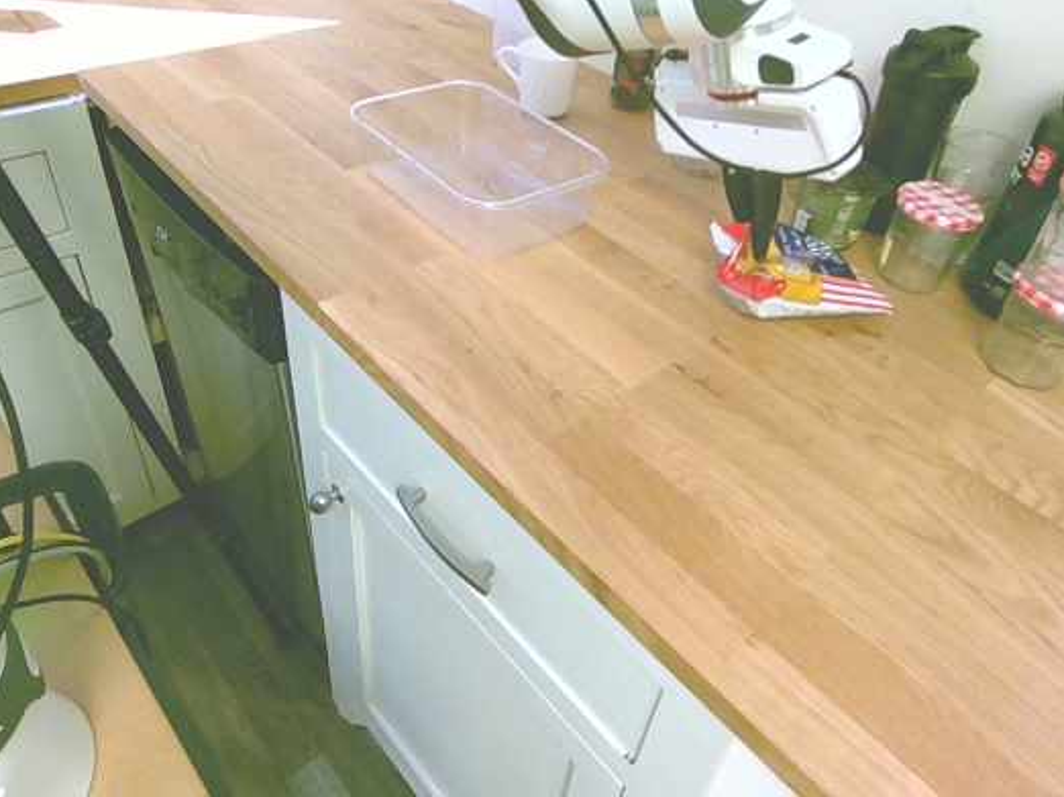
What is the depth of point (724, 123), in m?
0.694
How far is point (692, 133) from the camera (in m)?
0.730
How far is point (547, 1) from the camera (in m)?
0.581
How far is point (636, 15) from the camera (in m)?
0.555
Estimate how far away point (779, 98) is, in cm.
62.4
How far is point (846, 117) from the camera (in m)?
0.614
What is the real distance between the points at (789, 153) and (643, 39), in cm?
16.4
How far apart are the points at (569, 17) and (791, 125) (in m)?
0.199
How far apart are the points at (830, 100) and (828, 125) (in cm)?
1.8
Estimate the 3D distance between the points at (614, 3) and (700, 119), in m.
0.184
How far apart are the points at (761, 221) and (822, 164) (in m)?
0.099
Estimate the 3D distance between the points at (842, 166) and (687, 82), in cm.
16.0
